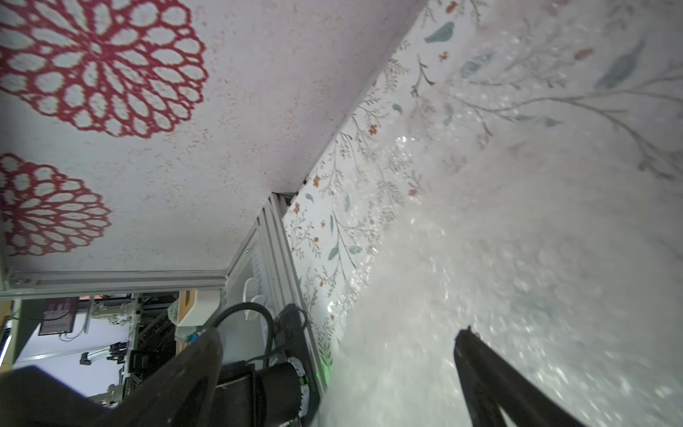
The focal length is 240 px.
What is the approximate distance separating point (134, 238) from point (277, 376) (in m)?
0.382

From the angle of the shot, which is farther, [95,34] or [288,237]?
[288,237]

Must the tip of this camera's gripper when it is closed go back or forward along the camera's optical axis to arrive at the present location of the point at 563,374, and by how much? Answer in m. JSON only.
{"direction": "forward", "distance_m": 0.056}

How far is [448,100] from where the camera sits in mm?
237

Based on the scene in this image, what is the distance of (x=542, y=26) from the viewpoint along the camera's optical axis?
0.187 meters

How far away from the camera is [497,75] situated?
0.677 feet

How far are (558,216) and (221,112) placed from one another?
1.315 ft

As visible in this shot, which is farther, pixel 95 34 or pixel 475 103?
pixel 95 34

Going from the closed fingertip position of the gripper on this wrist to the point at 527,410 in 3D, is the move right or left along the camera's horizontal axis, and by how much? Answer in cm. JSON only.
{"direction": "right", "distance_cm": 4.8}

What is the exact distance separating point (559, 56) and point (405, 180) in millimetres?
145

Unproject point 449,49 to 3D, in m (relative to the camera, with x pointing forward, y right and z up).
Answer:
(0.243, 0.114, 0.153)

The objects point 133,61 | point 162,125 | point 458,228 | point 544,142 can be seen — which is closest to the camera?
point 544,142

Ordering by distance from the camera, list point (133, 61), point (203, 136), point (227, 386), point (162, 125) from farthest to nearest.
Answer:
point (203, 136) → point (162, 125) → point (133, 61) → point (227, 386)

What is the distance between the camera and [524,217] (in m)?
0.177

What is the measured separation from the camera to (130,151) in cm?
34.4

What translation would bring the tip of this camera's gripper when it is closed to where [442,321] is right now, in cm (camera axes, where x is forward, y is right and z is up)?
(11.5, 9.1, -4.1)

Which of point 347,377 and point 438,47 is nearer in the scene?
point 438,47

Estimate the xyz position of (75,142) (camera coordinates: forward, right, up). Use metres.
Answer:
(0.312, -0.345, 0.083)

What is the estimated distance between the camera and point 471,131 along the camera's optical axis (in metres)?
0.215

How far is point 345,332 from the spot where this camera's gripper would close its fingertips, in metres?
0.216

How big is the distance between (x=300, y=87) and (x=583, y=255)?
1.200 ft

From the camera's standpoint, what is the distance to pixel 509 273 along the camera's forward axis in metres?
0.179

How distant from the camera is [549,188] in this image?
6.67 inches

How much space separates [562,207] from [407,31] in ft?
0.815

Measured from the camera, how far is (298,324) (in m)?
0.347

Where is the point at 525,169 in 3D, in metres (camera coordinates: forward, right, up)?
(0.182, 0.143, 0.029)

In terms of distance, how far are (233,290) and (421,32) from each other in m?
0.592
